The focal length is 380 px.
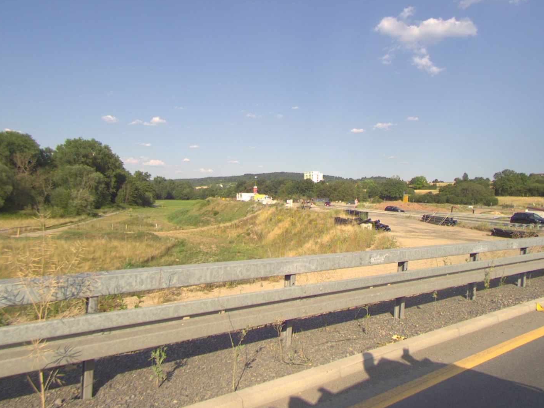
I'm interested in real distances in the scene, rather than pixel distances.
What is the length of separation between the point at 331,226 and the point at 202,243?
31037mm

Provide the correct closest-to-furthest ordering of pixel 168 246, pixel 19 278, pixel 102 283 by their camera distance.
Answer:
pixel 102 283 → pixel 19 278 → pixel 168 246

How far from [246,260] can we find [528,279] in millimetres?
43689

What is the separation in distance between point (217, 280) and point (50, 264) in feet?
66.7

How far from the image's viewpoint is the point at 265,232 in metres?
73.1

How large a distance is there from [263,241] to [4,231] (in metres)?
53.2

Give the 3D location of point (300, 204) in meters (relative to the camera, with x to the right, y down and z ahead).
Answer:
(5.96, 0.13, 79.77)

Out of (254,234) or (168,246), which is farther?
(254,234)

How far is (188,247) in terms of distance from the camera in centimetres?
6345

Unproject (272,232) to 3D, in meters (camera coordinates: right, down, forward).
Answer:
(0.13, 5.18, 70.64)

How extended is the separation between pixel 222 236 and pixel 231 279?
1457 inches

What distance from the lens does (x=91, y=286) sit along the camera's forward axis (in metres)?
27.9

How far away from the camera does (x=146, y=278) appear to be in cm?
3179

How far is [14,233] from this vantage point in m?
76.6

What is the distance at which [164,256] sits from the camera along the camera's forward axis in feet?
176

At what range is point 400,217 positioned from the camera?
189ft

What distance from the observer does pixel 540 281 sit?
7.91 m

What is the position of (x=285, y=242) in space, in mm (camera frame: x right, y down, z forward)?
(1989, 5549, 57207)

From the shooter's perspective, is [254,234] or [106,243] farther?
[254,234]

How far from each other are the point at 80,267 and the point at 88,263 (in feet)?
3.67

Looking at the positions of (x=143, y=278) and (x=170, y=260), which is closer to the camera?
(x=143, y=278)

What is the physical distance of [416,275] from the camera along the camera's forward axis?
1203cm

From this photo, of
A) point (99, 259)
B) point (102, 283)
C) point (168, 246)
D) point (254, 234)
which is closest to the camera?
point (102, 283)
